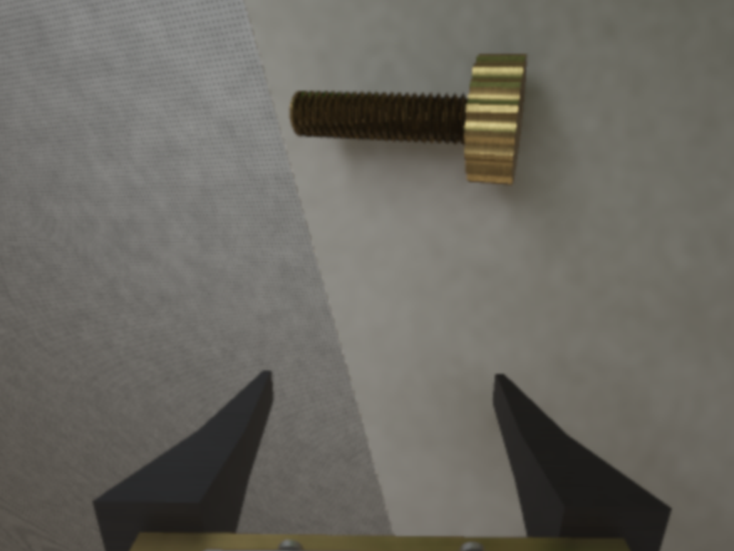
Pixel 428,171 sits two hundred thirty-three millimetres from the camera.
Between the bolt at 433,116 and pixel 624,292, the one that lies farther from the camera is pixel 624,292.
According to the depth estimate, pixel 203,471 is one hundred nine millimetres from the camera.
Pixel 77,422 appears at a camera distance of two thousand one hundred seventy-four millimetres.
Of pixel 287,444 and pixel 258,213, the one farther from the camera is pixel 287,444.
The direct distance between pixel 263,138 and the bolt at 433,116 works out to nine hundred thirty-three millimetres.
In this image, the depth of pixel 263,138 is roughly one thousand fifty-three millimetres.
